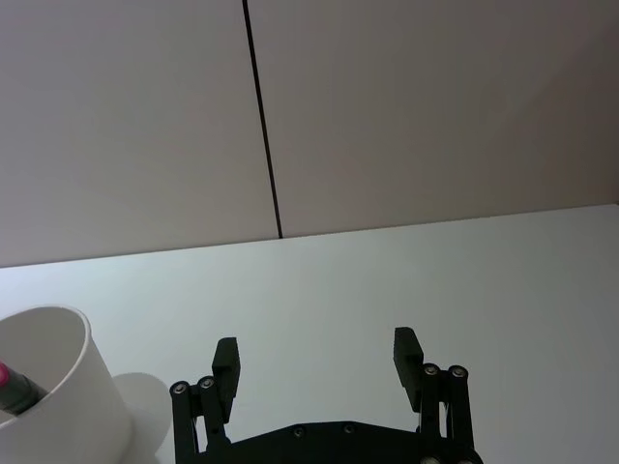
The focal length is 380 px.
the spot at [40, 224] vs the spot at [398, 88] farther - The spot at [40, 224].
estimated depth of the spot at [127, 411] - 31 cm.
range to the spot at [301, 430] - 11 cm.
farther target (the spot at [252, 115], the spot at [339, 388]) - The spot at [252, 115].
